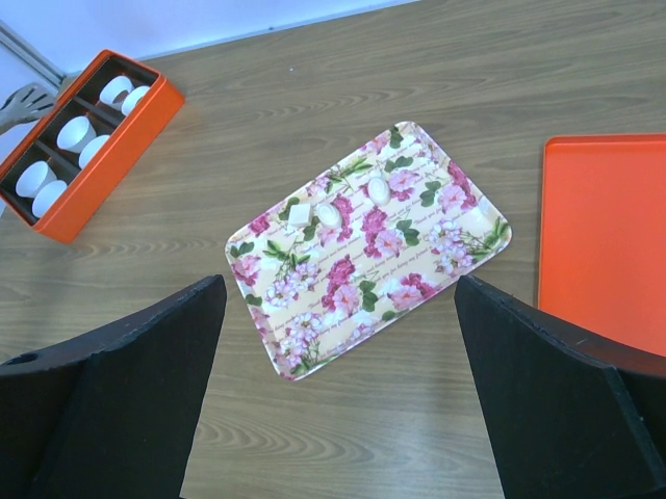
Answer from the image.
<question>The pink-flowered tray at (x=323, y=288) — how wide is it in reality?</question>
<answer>For the pink-flowered tray at (x=323, y=288), the width is 29.7 centimetres.</answer>
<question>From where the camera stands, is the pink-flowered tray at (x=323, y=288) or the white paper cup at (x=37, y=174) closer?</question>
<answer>Between the pink-flowered tray at (x=323, y=288) and the white paper cup at (x=37, y=174), the lens is nearest to the pink-flowered tray.</answer>
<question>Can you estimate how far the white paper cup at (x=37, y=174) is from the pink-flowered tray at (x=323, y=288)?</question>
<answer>The direct distance between the pink-flowered tray at (x=323, y=288) and the white paper cup at (x=37, y=174) works out to 57.9 centimetres.</answer>
